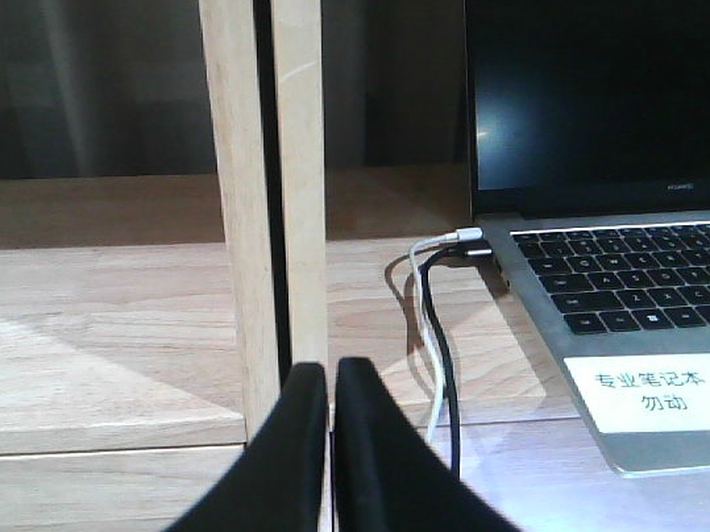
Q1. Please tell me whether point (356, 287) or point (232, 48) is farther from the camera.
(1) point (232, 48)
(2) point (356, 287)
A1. (2) point (356, 287)

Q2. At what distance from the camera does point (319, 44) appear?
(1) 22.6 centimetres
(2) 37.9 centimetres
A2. (1) 22.6 centimetres

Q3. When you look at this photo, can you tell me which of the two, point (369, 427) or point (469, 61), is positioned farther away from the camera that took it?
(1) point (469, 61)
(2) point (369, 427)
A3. (1) point (469, 61)

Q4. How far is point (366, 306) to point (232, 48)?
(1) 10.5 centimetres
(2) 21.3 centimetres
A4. (2) 21.3 centimetres

